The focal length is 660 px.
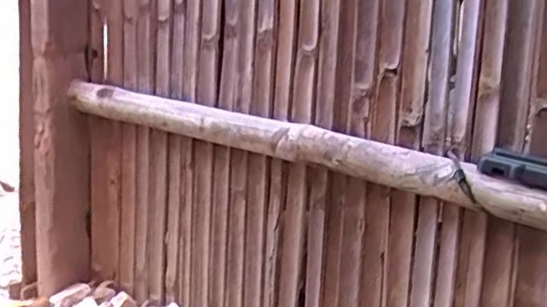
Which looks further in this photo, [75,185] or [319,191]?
[75,185]

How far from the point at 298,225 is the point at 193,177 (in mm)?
220

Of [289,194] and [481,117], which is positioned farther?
[289,194]

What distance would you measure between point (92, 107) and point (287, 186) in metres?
0.417

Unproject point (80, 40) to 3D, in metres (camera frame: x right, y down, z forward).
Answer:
(-0.374, -0.220, 1.281)

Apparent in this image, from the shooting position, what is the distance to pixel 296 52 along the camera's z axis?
1.056 m

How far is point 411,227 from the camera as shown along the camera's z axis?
0.967 metres

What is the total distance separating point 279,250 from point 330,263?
10.1cm

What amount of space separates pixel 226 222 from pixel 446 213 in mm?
409

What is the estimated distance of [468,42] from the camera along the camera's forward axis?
99.5 cm

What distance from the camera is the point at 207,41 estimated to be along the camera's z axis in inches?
44.96

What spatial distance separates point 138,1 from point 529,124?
28.69 inches

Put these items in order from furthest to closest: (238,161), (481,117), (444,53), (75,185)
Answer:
(75,185) > (238,161) > (444,53) > (481,117)

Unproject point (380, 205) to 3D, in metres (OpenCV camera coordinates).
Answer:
(0.161, 0.079, 0.994)

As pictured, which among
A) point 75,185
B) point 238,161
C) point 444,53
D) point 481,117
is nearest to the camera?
point 481,117

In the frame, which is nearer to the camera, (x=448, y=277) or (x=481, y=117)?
(x=481, y=117)

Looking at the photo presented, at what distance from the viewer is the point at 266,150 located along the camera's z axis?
1030 mm

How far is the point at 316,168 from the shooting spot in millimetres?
993

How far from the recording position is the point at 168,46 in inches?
47.40

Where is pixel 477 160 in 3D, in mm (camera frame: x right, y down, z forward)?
(267, 10, 864)

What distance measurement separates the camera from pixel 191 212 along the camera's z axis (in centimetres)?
121.4

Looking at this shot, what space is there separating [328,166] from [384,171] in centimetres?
8.9

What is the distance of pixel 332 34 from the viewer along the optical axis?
1.030 m
